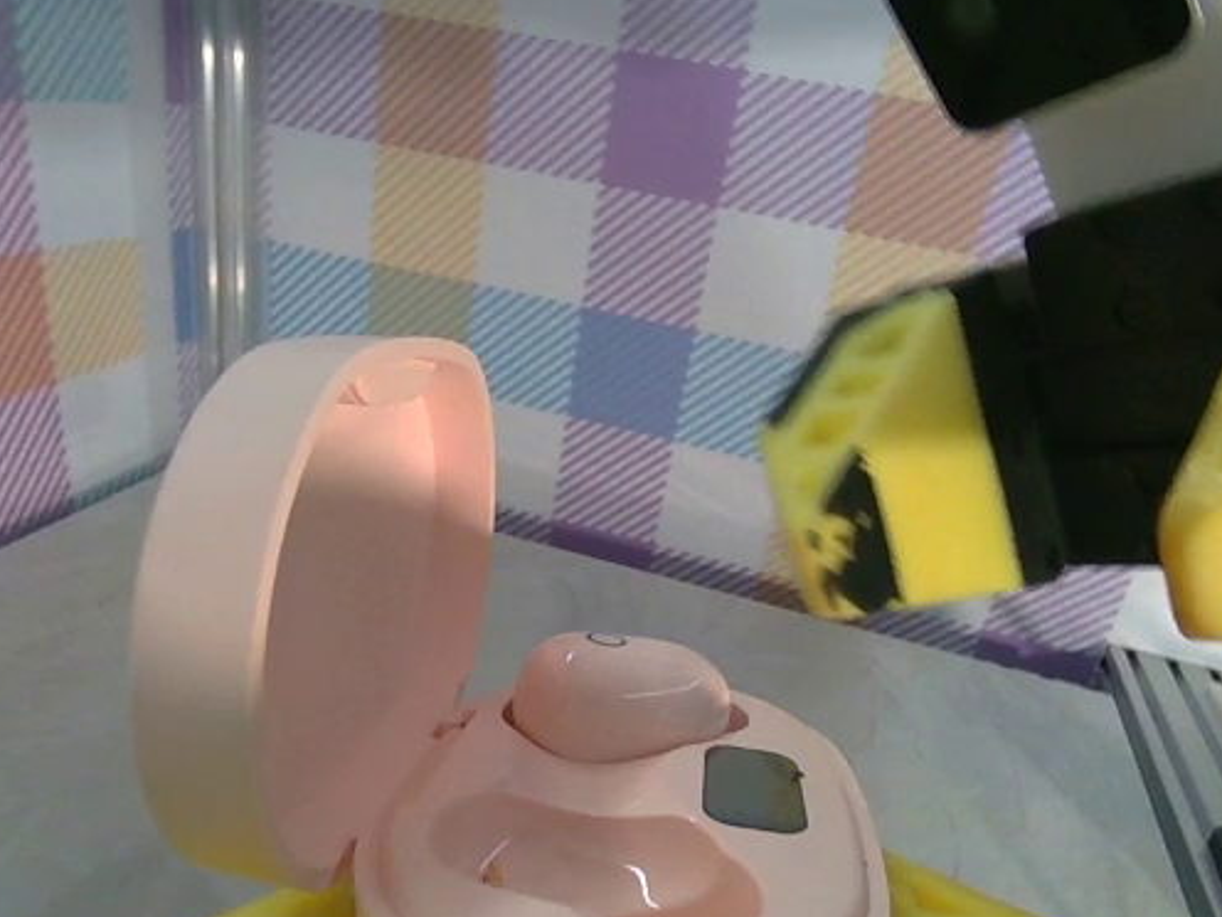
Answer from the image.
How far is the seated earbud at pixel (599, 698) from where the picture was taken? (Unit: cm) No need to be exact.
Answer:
9 cm
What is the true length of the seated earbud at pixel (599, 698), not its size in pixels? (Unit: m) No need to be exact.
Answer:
0.02 m
